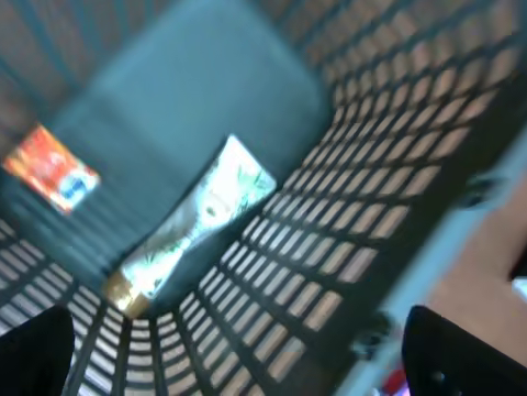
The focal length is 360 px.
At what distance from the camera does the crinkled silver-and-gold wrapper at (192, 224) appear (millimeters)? roughly 357 mm
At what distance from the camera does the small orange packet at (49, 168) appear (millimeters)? roughly 336 mm
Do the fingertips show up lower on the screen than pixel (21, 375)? no
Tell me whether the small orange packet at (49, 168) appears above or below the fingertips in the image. above
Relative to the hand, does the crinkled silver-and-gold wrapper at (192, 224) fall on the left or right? left
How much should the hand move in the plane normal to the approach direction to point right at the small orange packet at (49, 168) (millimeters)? left 172 mm; down 50 mm
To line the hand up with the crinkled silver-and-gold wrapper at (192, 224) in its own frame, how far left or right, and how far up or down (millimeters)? left 39 mm; down 109 mm
